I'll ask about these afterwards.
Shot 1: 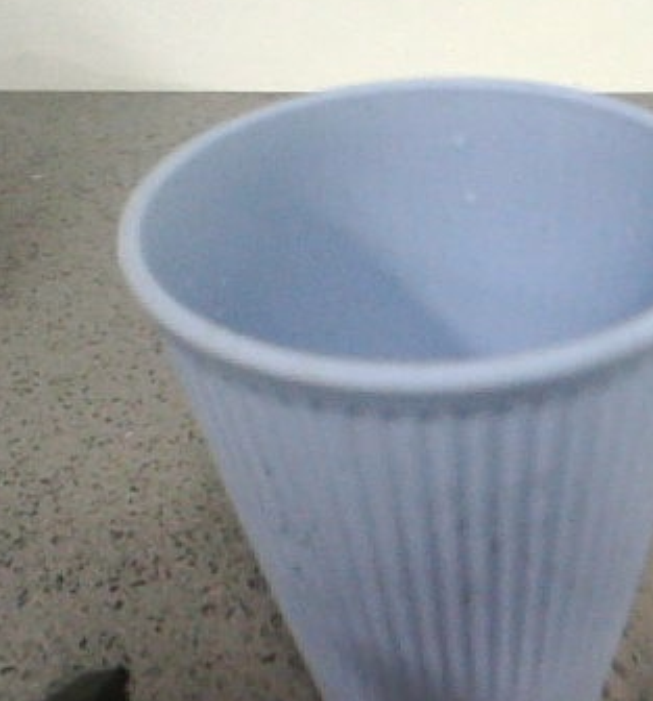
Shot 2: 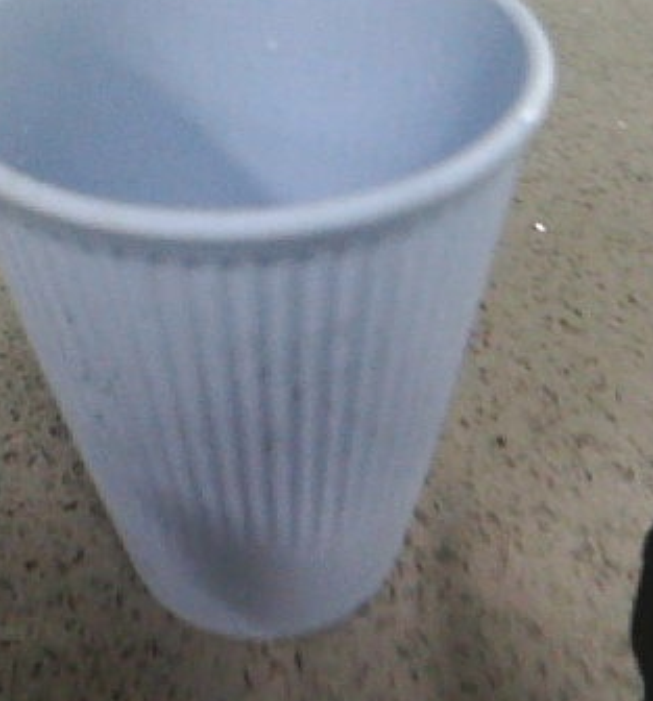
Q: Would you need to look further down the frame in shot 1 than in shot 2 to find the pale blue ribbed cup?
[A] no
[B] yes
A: B
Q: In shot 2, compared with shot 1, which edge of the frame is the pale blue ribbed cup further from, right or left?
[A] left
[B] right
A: B
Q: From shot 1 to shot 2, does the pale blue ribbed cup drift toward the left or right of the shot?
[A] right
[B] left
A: B
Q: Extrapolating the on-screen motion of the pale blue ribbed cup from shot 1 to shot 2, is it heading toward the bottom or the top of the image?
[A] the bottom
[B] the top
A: B
